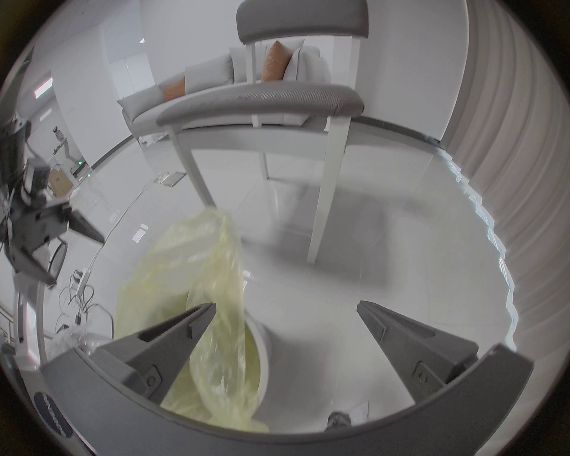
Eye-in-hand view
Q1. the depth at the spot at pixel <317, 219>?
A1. About 318 millimeters from the camera.

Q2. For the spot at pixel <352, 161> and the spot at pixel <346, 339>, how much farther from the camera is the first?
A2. It's 508 millimeters farther away.

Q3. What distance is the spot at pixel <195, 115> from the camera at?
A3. Approximately 187 millimeters.

